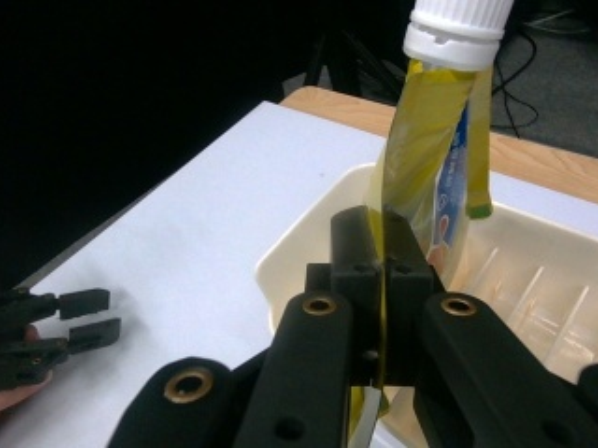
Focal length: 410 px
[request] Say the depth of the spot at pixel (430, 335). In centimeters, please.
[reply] 6.8 cm.
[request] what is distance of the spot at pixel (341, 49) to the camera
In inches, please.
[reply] The depth is 59.0 in.
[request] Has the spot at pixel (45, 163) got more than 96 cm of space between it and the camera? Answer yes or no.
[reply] No.
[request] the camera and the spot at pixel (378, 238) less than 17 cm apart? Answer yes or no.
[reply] Yes.
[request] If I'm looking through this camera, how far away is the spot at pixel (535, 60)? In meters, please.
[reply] Looks like 1.476 m.
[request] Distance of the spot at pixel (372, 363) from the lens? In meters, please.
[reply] Roughly 0.082 m from the viewpoint.
